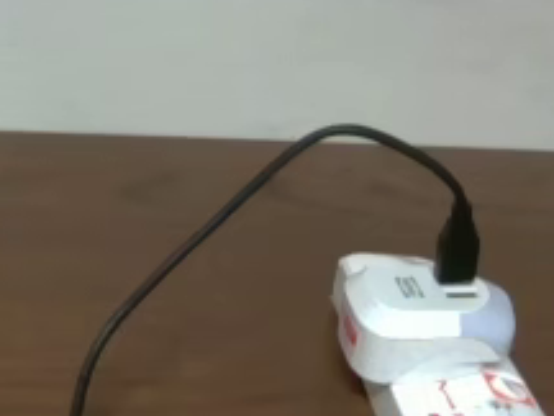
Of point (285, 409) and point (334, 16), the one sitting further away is point (334, 16).
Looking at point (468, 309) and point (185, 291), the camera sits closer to point (468, 309).
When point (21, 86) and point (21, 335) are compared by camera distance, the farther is point (21, 86).
